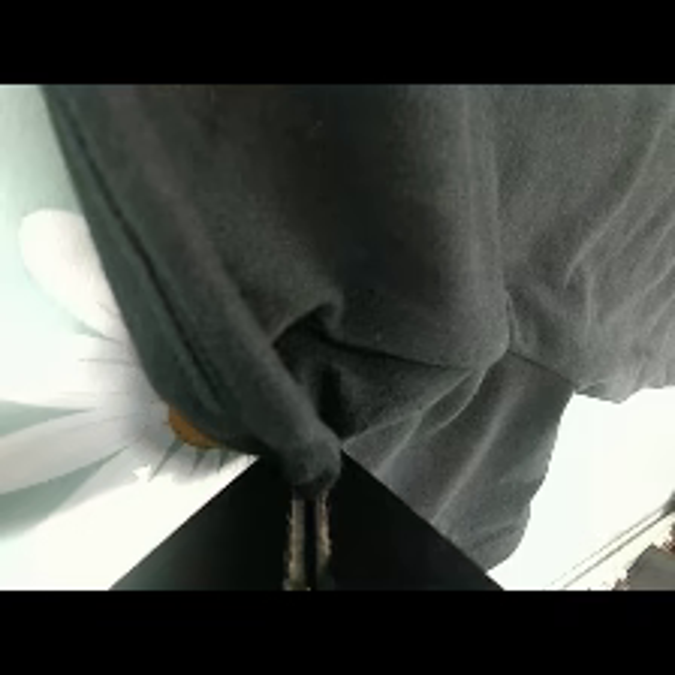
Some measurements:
Q1. Camera distance of the spot at pixel (604,435)?
A. 60 cm B. 30 cm
A1. B. 30 cm

Q2. Depth estimate for the spot at pixel (40,257), please.
A. 35 cm B. 15 cm C. 10 cm D. 23 cm
A2. C. 10 cm

Q3. Of the spot at pixel (616,435) and the spot at pixel (55,194), which sits deeper in the scene?
A. the spot at pixel (616,435) B. the spot at pixel (55,194)
A3. A. the spot at pixel (616,435)

Q4. Please report the distance between the lens and the spot at pixel (119,393).
A. 18 cm B. 12 cm
A4. B. 12 cm

Q5. what depth is the spot at pixel (43,215) at
A. 3 cm B. 9 cm C. 5 cm D. 2 cm
A5. B. 9 cm

Q6. Between the spot at pixel (40,492) and the spot at pixel (616,435), what's the distance?
A. 17 cm B. 27 cm C. 11 cm
A6. B. 27 cm

Q7. From this vantage point, how far off is the spot at pixel (40,492)?
A. 6 cm B. 12 cm
A7. B. 12 cm

